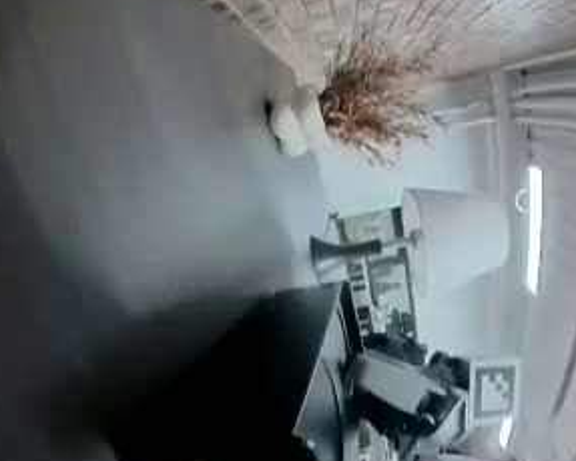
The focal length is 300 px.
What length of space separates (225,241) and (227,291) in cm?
4.4

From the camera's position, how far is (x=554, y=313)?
2.376 meters

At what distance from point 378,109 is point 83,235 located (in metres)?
0.432

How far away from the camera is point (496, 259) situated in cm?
48.4

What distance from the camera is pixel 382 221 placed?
13.077 ft

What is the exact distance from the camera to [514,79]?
249.0cm

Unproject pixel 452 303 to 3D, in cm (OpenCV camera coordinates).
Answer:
(213.1, 88.3, 350.8)

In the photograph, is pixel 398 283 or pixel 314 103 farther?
pixel 398 283

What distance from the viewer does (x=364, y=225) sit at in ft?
13.384

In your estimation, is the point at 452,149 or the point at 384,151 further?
the point at 452,149

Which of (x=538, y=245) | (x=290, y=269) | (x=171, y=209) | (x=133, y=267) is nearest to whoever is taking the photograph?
(x=133, y=267)

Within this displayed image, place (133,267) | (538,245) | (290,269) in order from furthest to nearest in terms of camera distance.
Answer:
1. (538,245)
2. (290,269)
3. (133,267)

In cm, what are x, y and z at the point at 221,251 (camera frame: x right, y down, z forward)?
(-5.3, 1.6, 24.3)

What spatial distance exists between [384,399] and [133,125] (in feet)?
0.941

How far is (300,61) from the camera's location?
1.170 m

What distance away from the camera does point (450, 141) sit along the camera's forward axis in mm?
3242

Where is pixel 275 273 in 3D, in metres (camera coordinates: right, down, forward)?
(-0.015, 0.051, 0.359)

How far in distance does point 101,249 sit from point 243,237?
0.171 meters

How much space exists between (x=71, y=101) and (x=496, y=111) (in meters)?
3.468

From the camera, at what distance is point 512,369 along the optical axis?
0.232 m

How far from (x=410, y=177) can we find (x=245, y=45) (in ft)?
11.199

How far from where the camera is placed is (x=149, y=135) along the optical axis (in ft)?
0.609

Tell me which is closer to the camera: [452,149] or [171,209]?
[171,209]
